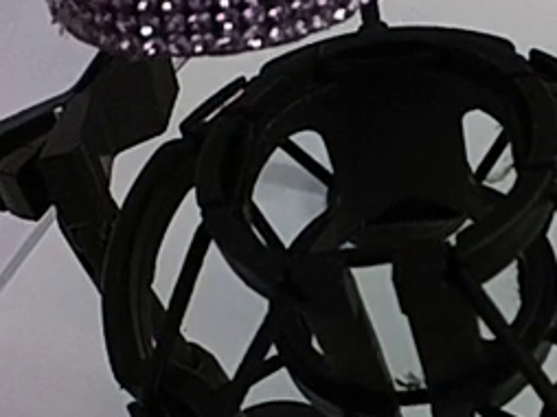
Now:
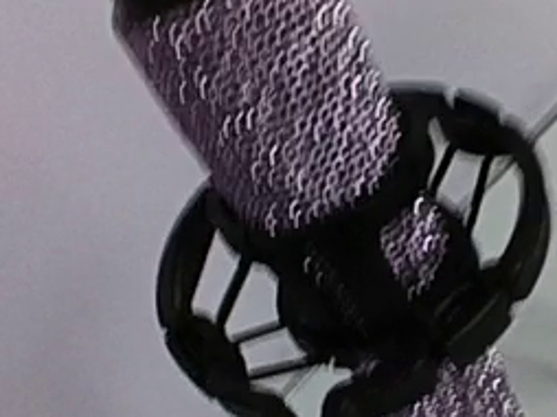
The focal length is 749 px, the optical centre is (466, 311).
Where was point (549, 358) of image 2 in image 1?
out of view
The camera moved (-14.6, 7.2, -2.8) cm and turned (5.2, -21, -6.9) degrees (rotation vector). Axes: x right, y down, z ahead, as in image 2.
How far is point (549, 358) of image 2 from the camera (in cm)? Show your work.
In image 1: out of view, so can't triangulate
Depth ≈ 53.4 cm
